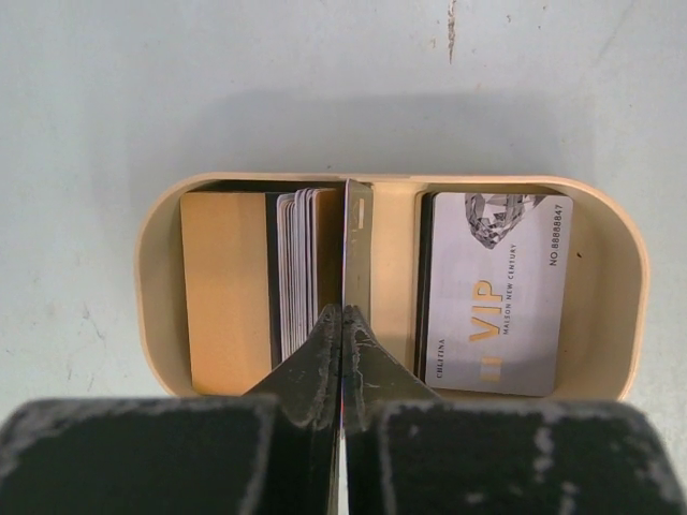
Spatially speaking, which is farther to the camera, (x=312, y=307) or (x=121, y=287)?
(x=121, y=287)

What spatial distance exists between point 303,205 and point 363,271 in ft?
0.138

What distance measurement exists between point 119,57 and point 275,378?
0.192 m

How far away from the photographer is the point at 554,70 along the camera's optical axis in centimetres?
18.5

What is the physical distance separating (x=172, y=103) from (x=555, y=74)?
167mm

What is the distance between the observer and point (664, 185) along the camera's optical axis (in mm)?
186

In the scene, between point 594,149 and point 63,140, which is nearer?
point 594,149

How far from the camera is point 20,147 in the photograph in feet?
0.746

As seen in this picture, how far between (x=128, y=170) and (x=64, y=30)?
0.226 ft

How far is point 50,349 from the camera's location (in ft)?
0.812

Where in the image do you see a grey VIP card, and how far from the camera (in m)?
(497, 290), 0.190 m

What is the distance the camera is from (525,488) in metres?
0.030

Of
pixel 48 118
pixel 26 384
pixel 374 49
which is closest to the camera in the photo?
pixel 374 49

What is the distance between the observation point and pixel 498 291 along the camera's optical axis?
190 mm

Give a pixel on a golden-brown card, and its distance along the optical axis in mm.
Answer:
(223,290), 185 mm

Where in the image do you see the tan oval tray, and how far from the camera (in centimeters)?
(148,279), 18.5 centimeters

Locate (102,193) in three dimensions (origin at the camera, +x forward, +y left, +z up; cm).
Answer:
(22.5, 11.8, 3.1)

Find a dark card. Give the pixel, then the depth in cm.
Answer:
[356, 247], 17.8 cm

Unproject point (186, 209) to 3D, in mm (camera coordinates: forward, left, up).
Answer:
(182, 62, 19)

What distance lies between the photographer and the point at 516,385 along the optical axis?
0.196 meters

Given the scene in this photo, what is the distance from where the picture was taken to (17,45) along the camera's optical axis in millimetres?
218
